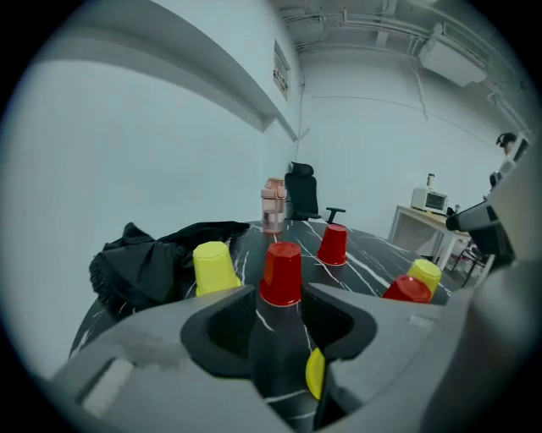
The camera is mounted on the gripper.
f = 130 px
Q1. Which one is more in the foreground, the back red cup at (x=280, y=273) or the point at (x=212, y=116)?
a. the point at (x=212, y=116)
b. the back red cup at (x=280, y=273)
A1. b

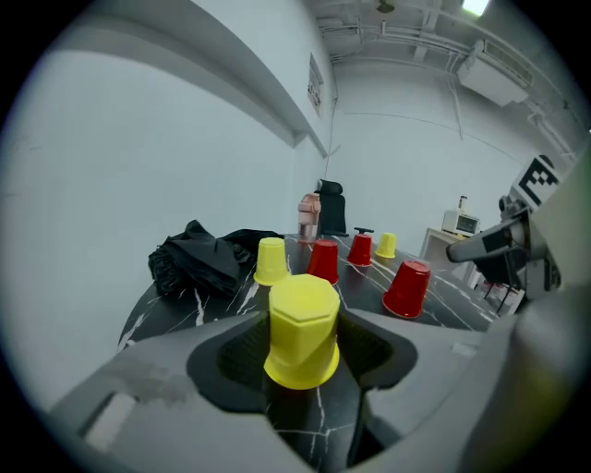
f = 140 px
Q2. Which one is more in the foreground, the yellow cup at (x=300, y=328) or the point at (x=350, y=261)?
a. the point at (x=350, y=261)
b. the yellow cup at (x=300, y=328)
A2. b

